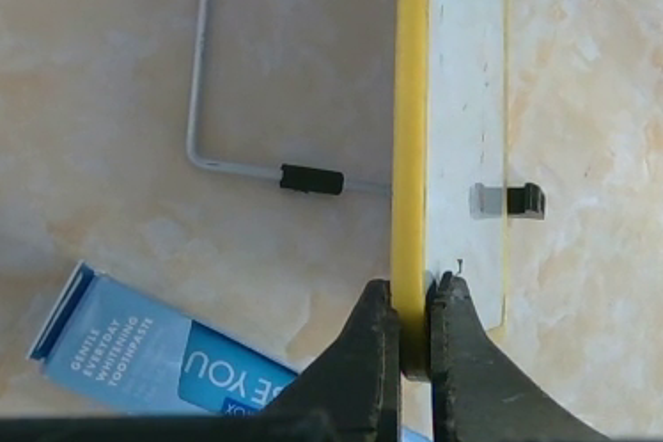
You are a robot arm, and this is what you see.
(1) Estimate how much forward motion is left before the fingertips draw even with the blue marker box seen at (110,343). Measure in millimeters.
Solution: 31
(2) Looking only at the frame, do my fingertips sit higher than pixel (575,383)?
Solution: yes
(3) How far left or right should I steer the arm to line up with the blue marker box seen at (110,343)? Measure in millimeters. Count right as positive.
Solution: -104
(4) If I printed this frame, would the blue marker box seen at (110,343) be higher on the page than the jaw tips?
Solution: no
